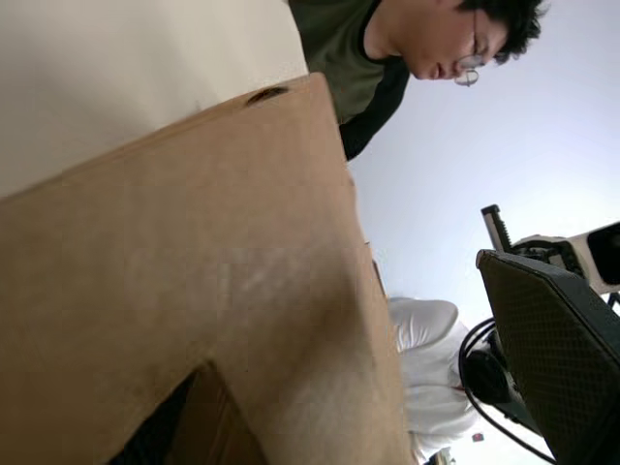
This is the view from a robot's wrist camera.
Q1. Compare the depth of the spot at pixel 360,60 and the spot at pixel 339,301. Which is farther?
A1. The spot at pixel 360,60

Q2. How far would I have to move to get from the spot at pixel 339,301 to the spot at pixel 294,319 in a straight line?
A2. 12 mm

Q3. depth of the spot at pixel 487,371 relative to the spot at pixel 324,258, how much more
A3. 327 mm

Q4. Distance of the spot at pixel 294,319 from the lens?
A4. 63 mm

